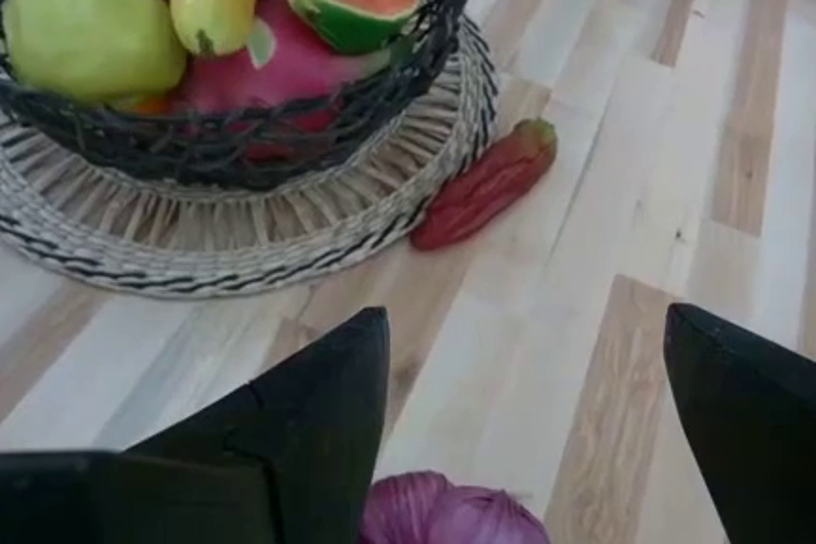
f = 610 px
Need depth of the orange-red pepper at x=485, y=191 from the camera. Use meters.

0.394

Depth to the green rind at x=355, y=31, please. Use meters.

0.339

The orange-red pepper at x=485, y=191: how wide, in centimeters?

3.4

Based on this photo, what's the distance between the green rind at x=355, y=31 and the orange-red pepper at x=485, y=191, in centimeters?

12.6

